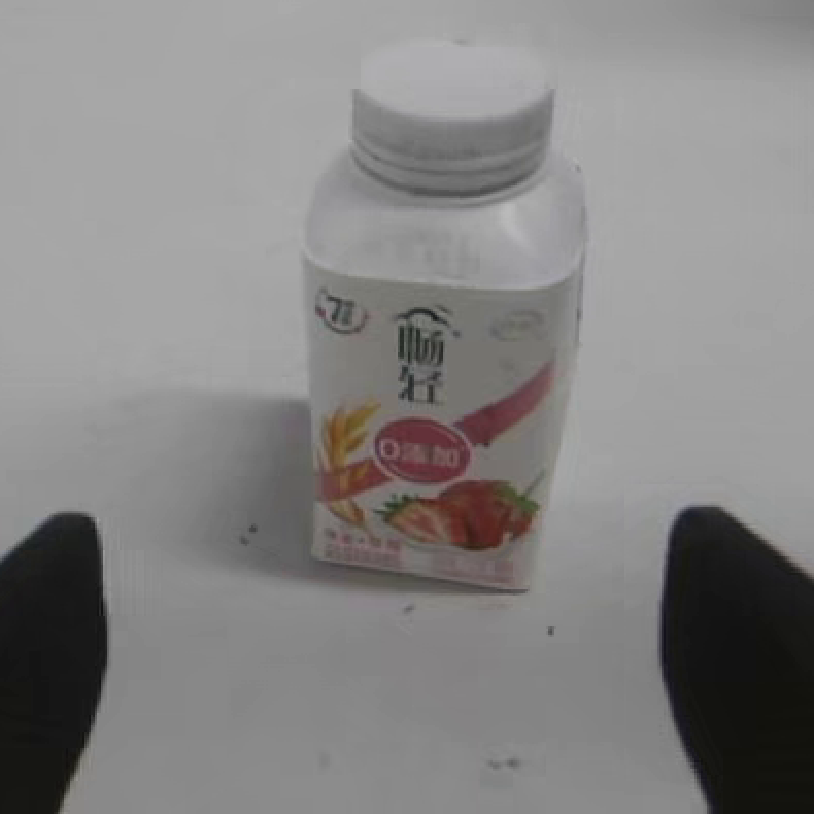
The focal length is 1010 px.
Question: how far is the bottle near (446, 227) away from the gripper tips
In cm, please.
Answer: roughly 8.2 cm

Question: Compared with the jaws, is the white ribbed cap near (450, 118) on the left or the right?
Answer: right

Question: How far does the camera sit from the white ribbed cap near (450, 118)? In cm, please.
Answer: roughly 18.0 cm

